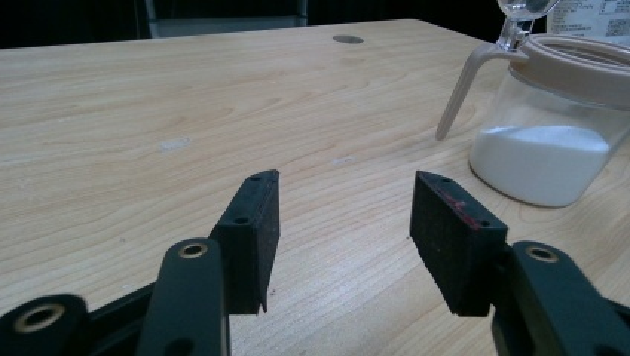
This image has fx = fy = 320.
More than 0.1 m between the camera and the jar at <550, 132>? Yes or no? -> Yes
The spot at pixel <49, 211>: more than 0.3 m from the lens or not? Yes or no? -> No
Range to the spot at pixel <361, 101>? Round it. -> 0.33 m
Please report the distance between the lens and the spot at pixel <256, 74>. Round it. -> 0.36 m
